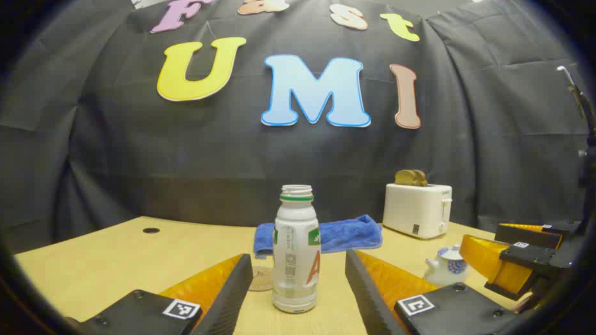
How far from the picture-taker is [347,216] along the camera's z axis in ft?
1.903

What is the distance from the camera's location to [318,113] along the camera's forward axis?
58.3 cm

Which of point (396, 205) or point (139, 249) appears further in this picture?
point (396, 205)

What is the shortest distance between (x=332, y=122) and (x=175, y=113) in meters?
0.486

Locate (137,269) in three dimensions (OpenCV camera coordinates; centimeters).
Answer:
(-29.6, 21.6, 24.8)

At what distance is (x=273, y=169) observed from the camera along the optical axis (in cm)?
56.5

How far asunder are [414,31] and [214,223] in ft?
3.987

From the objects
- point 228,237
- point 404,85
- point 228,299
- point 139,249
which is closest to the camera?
point 228,299

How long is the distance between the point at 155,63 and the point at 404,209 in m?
0.991

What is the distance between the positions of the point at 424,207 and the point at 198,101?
0.706 metres

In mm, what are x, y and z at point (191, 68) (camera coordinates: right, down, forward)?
(-355, -381, 552)

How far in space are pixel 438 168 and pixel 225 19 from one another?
103.2cm

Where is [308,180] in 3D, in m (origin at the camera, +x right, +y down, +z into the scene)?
(0.030, 0.040, 0.573)

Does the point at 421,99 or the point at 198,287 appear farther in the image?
the point at 421,99

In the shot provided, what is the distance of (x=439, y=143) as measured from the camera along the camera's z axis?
24.48 inches

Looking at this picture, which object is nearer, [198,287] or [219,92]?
[198,287]

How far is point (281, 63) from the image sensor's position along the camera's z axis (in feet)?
1.903

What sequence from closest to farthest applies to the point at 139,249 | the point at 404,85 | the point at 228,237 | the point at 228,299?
1. the point at 228,299
2. the point at 139,249
3. the point at 228,237
4. the point at 404,85

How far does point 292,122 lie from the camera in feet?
1.886

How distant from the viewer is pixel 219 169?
21.64 inches

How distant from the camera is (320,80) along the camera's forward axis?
0.588m

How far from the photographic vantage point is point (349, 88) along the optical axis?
1.957 feet

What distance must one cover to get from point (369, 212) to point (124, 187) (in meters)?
0.814
